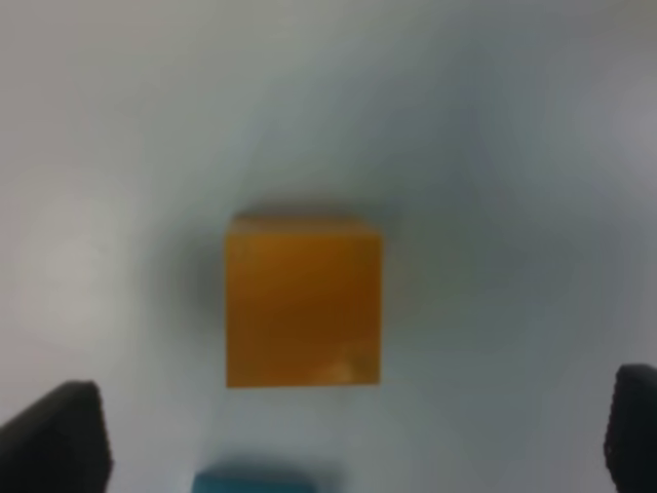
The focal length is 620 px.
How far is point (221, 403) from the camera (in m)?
0.192
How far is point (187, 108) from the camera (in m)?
0.182
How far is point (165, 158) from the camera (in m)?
0.183
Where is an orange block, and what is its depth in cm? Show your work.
Location: (302, 276)
Edges: (226, 302), (380, 302)
Size in pixels = 380 - 226 = 154 px
Physical size ≈ 3.8 cm
Distance = focal length * physical size / size in pixels = 620 * 3.8 / 154 = 15.3 cm
